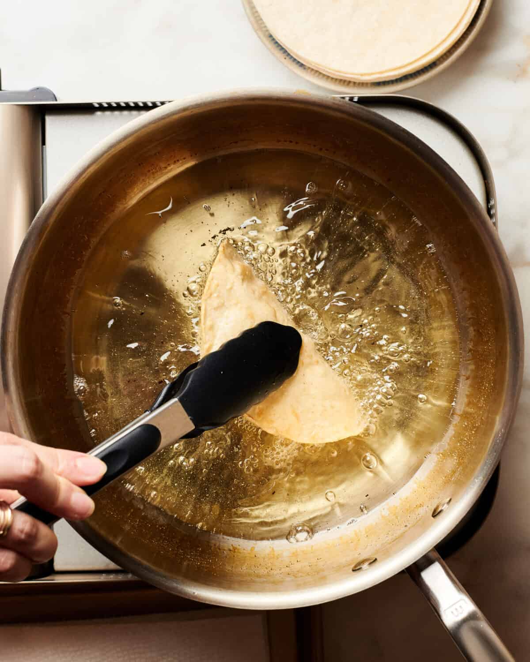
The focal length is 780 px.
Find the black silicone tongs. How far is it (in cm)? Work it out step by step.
Pixel: (198, 401)
Edge pixels: (30, 514), (298, 333)
Apparent size = √((298 − 30)² + (514 − 333)²) = 323 px
True size ≈ 17.0 cm
Depth = focal length × true size ÷ apparent size = 780 × 17.0 ÷ 323 = 41.1 cm
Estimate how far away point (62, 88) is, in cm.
55.5
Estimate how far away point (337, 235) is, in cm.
49.2
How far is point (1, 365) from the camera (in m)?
0.422
